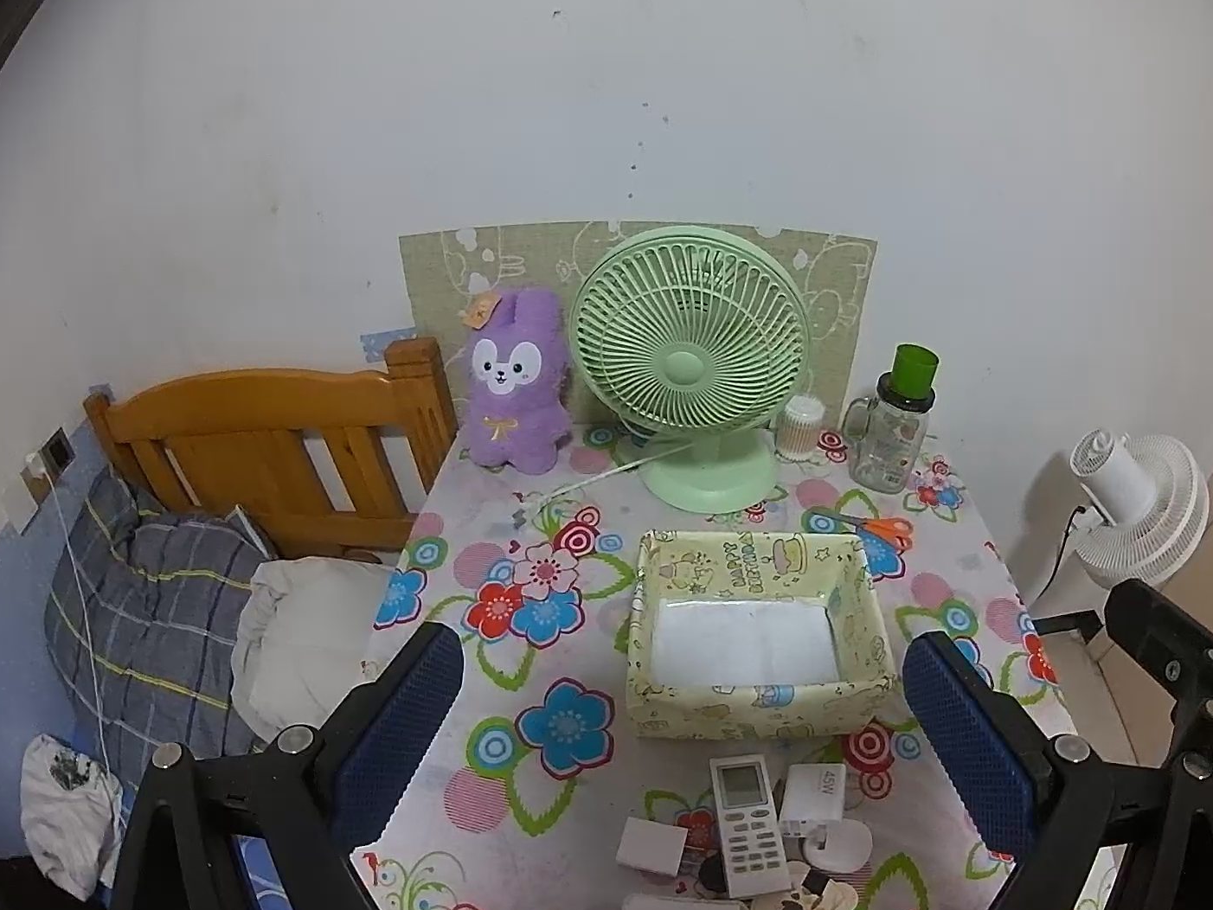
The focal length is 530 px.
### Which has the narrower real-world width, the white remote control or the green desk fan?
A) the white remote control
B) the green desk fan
A

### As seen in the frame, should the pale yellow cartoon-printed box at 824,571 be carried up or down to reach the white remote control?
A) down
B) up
A

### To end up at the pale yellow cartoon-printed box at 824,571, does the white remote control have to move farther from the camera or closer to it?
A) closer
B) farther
B

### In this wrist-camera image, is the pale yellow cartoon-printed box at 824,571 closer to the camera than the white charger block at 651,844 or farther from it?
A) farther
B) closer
A

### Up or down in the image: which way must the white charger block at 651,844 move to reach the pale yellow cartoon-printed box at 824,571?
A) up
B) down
A

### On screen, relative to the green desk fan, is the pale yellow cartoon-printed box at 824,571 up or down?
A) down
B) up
A

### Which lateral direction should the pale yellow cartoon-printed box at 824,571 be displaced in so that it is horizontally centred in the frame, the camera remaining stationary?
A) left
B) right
A

